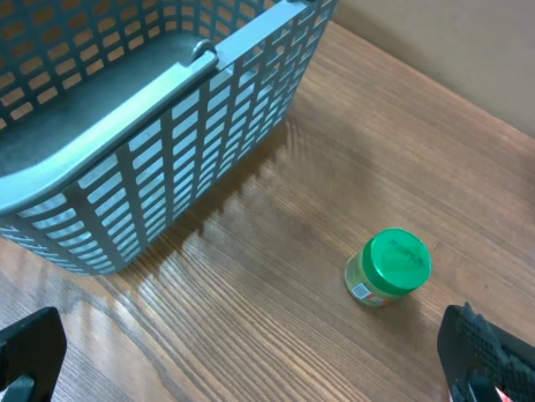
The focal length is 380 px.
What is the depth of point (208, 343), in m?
0.398
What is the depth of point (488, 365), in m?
0.075
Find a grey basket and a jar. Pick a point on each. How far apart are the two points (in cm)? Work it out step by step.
Grey basket: at (82, 99), depth ≈ 50.8 cm
Jar: at (389, 268), depth ≈ 37.5 cm
Gap across the image ≈ 42.2 cm
Depth gap = 50.8 - 37.5 = 13.3 cm
Total distance = sqrt(gap across the image^2 + depth gap^2) = sqrt(42.2^2 + 13.3^2) = 44.2 cm
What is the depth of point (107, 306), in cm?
40.4
